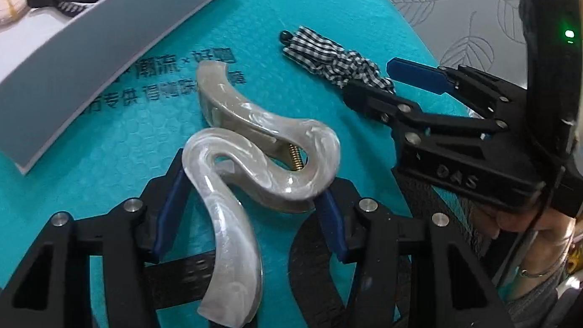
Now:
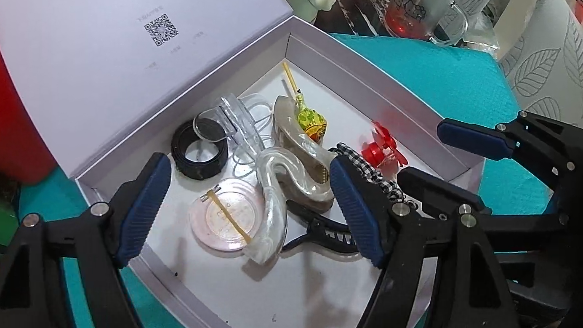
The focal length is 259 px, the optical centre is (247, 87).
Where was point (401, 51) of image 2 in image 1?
out of view
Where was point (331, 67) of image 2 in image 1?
out of view
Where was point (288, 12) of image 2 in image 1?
out of view
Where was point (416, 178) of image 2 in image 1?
on the gripper
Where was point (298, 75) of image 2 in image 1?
out of view
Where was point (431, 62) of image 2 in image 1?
out of view
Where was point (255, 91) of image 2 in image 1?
out of view
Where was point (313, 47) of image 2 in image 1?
out of view
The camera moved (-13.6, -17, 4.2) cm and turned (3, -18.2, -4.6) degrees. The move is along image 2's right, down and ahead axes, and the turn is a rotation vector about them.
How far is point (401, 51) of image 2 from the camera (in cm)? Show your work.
Same point in image 1: out of view, so can't triangulate
Depth by eye ≈ 26.8 cm
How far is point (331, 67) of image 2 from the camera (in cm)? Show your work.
Same point in image 1: out of view, so can't triangulate
Depth by eye ≈ 22.5 cm
